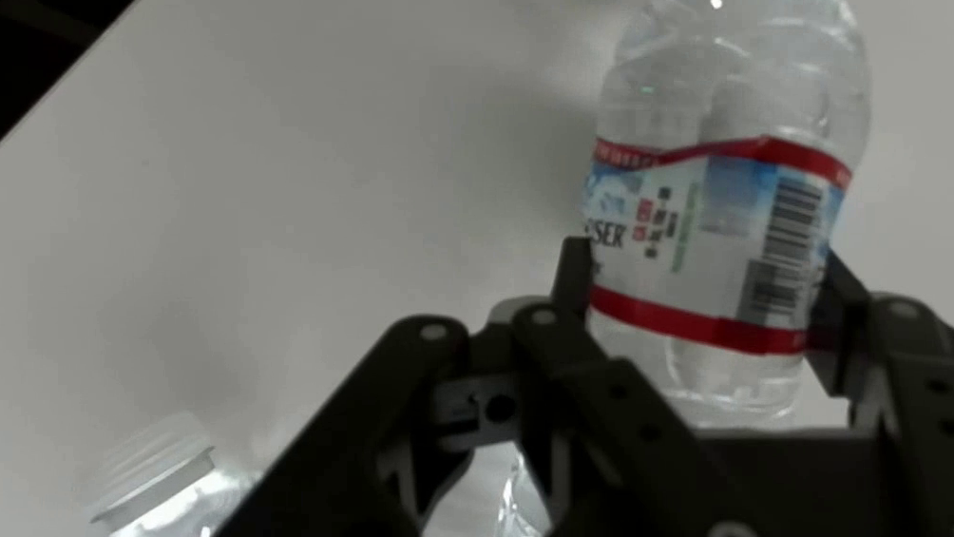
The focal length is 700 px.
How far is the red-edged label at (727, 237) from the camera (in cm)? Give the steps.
True size ≈ 5.1 cm
Opposite edges: (583, 206), (823, 259)
Size in pixels = √((823 - 583)² + (259 - 206)²) = 246 px
Distance = focal length · true size / size in pixels = 700 · 5.1 / 246 = 14.5 cm
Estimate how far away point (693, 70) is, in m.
0.145
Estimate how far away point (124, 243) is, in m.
0.201
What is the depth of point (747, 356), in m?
0.140
